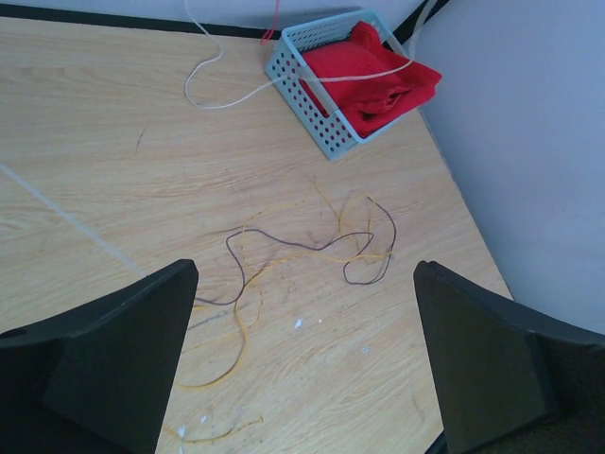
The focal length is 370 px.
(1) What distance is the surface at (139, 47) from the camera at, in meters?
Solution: 0.50 m from the camera.
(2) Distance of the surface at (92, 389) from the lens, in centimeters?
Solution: Its depth is about 8 cm.
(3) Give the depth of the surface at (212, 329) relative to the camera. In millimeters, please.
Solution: 421 mm from the camera.
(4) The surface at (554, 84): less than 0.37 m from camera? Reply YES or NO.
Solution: NO
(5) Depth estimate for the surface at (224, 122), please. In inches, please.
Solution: Close to 21 in.
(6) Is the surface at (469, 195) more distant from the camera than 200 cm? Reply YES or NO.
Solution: NO
